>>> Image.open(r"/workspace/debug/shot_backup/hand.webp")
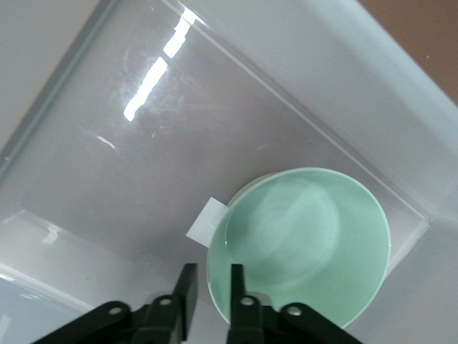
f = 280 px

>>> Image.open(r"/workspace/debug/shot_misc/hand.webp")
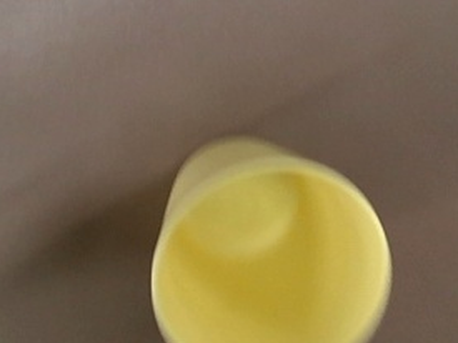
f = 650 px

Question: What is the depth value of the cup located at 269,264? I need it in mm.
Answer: about 276 millimetres

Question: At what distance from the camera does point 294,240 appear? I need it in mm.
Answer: about 275 millimetres

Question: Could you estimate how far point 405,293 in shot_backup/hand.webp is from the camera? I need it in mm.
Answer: about 225 millimetres

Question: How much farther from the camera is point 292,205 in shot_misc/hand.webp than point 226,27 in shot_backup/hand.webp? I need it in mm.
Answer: 104 millimetres

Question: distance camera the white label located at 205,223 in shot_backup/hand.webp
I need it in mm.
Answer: about 205 millimetres

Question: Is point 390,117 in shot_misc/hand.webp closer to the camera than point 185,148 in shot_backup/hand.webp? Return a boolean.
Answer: false

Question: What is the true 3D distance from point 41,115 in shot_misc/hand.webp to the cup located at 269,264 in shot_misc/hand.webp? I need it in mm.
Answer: about 113 millimetres

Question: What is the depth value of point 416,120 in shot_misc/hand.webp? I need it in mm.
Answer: about 281 millimetres

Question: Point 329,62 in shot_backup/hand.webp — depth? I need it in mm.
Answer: about 189 millimetres

